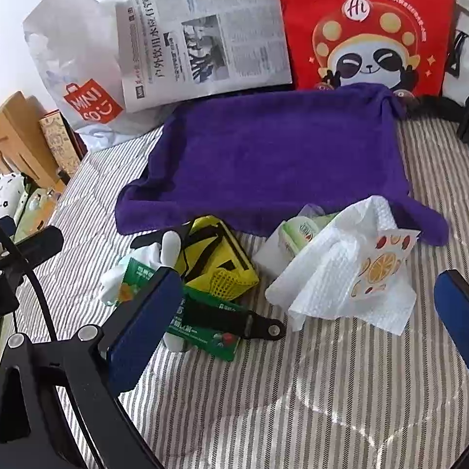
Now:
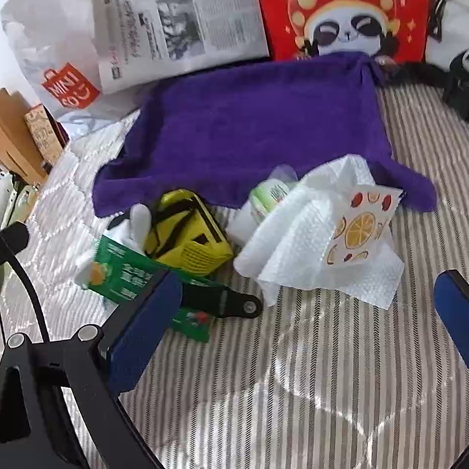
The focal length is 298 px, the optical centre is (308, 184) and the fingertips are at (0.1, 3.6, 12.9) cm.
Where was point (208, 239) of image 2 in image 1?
[235, 265]
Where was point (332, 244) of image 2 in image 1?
[357, 280]
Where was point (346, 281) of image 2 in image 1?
[365, 310]
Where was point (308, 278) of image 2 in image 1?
[334, 309]
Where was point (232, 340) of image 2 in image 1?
[256, 360]
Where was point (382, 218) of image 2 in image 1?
[400, 256]
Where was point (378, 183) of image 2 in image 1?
[399, 226]
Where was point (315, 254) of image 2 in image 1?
[342, 288]
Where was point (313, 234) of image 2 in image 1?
[340, 271]
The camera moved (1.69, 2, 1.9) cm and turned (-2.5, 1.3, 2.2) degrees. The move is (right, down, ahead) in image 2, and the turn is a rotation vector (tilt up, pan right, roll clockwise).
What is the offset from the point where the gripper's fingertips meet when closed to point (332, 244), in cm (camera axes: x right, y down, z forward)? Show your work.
In image 1: (357, 280)
Lens distortion: too large to triangulate
Estimated depth: about 18.9 cm
Right of the camera = (x - centre x) * depth / focal length = (332 - 308) * 18.9 / 298 = 1.5 cm
Down from the camera = (y - centre y) * depth / focal length = (244 - 184) * 18.9 / 298 = 3.8 cm
Offset = (right, down, depth) - fingertips = (1.5, 3.8, 18.9) - (0.1, 3.6, 12.9) = (1.4, 0.2, 6.0) cm
Between the fingers? no
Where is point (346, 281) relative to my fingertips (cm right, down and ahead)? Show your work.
In image 1: (365, 310)
Lens distortion: too large to triangulate
Estimated depth: about 23.2 cm
Right of the camera: about 3.1 cm
Down from the camera: about 7.9 cm
Offset = (right, down, depth) - fingertips = (3.1, 7.9, 23.2) - (0.1, 3.6, 12.9) = (3.0, 4.3, 10.3) cm
Between the fingers? no
